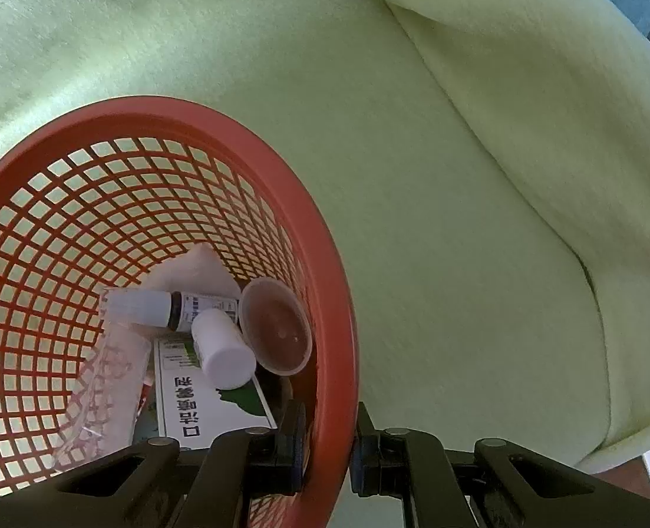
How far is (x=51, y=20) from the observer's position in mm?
364

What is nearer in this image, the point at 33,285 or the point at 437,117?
the point at 33,285

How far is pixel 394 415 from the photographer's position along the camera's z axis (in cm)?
28.7

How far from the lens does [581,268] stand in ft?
1.003

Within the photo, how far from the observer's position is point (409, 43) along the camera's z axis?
342 mm

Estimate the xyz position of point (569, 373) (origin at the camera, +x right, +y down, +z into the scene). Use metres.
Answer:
(0.188, 0.079, 0.288)

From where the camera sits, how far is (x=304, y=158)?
0.336 meters

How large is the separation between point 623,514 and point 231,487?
2.70 inches

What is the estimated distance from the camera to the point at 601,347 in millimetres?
291

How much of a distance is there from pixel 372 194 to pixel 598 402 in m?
0.243

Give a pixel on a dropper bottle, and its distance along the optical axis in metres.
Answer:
(161, 307), 0.213 metres

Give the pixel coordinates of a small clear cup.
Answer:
[279, 332]

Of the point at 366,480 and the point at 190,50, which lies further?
the point at 190,50

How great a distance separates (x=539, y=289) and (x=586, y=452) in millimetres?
137

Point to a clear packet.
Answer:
(108, 388)

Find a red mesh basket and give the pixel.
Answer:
[320,264]

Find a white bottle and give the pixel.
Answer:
(223, 350)

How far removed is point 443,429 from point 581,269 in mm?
167

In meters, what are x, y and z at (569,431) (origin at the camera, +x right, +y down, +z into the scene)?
(0.190, 0.123, 0.279)

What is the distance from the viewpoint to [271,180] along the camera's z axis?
0.117m

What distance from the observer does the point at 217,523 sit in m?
0.056

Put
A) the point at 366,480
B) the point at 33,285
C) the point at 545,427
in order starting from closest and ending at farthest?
the point at 366,480, the point at 33,285, the point at 545,427

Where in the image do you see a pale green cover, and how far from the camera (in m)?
(444, 229), 0.321 m
